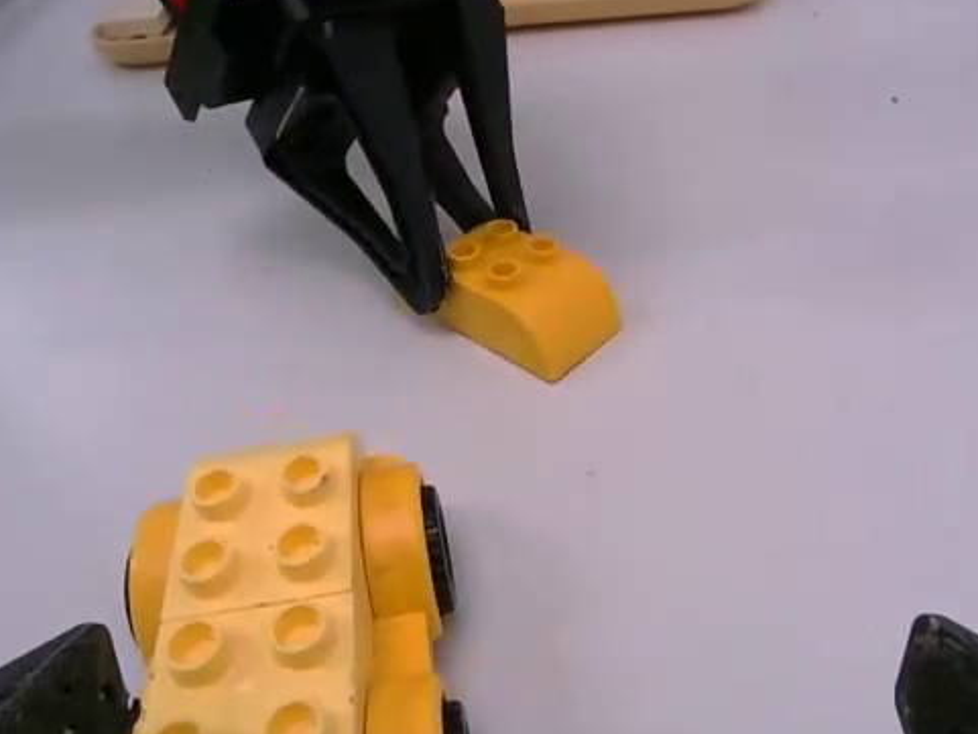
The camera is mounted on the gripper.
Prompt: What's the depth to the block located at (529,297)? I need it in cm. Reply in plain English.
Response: From the lens, the block located at (529,297) is about 22.2 centimetres away.

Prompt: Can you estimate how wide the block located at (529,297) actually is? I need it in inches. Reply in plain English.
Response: The width across the block located at (529,297) works out to 1.4 inches.

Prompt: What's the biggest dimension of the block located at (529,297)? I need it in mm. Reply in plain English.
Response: The longest visible dimension of the block located at (529,297) is 52 millimetres.

